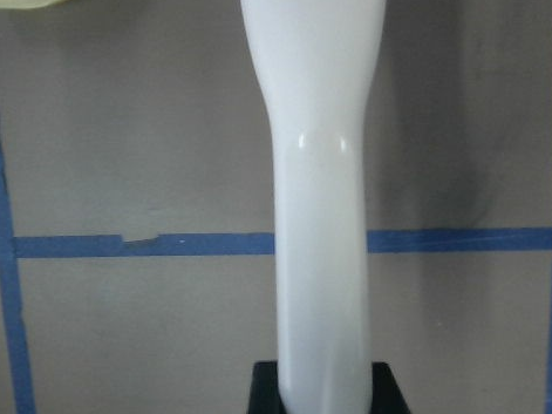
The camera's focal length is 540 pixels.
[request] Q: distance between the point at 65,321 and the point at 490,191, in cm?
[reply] 19.9 cm
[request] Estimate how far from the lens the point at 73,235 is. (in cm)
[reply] Maybe 24.6 cm.
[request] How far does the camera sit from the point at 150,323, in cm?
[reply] Roughly 25.1 cm.
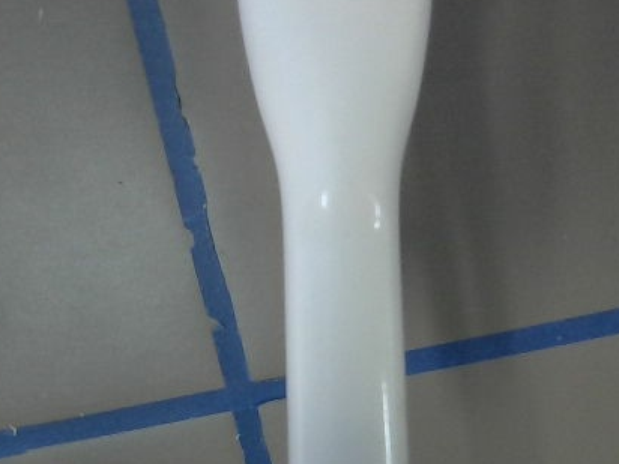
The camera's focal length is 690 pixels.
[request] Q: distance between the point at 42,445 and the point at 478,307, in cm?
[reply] 17.3 cm
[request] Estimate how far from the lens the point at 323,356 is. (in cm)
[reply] Maybe 13.0 cm.
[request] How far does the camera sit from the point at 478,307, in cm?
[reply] Roughly 25.3 cm.
